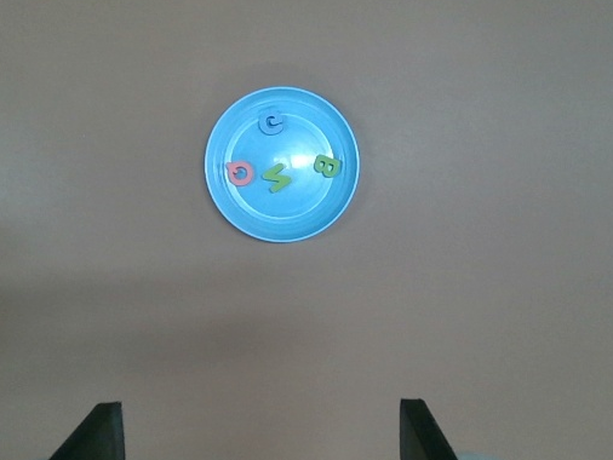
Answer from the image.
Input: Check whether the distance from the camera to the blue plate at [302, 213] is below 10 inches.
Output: no
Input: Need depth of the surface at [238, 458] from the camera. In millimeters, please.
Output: 640 millimeters
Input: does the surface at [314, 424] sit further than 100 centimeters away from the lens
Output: no
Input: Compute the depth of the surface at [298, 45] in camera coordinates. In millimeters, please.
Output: 621 millimeters
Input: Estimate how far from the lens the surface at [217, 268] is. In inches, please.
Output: 24.7 inches
